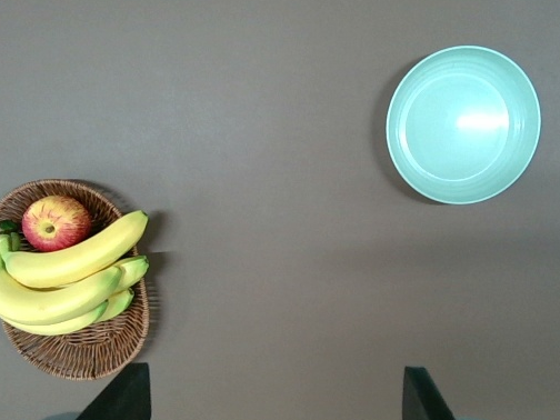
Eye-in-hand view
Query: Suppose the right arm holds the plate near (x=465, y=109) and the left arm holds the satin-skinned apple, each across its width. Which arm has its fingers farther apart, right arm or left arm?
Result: right arm
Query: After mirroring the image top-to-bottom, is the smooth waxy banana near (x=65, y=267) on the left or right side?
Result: left
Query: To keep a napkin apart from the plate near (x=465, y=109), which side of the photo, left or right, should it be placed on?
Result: left
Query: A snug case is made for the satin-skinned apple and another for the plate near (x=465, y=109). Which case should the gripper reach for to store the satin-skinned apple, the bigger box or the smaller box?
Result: the smaller box
